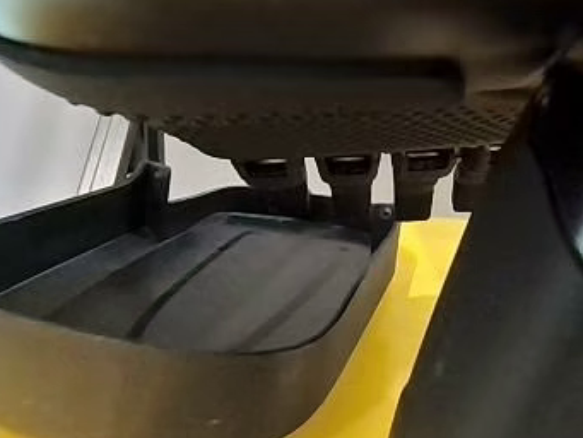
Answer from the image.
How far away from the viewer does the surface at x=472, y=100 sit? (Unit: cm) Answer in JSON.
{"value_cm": 6.9}
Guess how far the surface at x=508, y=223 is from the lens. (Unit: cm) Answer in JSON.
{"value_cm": 6.3}
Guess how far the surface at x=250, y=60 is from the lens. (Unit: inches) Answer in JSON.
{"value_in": 2.5}
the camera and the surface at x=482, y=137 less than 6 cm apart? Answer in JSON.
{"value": false}
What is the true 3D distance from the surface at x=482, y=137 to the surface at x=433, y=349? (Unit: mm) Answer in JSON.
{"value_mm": 37}
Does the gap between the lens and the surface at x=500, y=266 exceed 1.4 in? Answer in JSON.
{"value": true}
